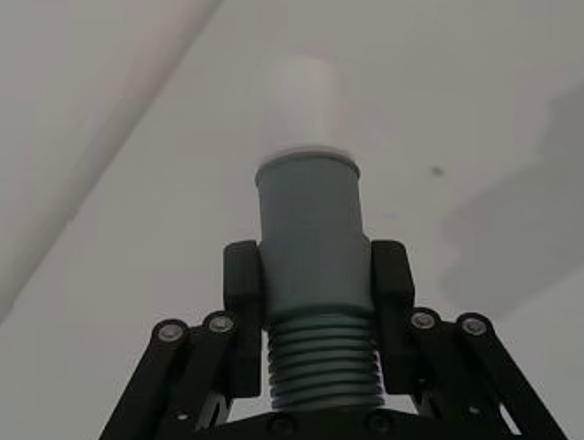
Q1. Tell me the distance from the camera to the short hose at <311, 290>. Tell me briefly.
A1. That's 14.6 cm.

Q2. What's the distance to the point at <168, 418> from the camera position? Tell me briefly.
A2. 11.7 cm.

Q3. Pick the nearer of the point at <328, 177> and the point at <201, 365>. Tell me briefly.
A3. The point at <201, 365>, by the look of it.

